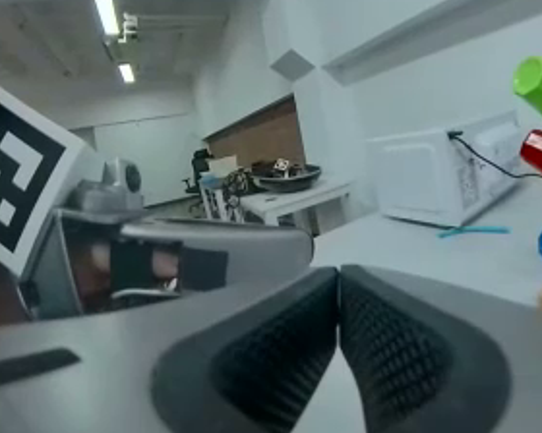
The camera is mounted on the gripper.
distance camera the point at (455, 147)
Use cm. Just the number. -> 58
Distance of the point at (163, 116) from the lens in cm? Just the number. -> 584
Distance to the point at (124, 33) exceeds distance to the point at (271, 316) by how much in cm? Just the number. -> 321
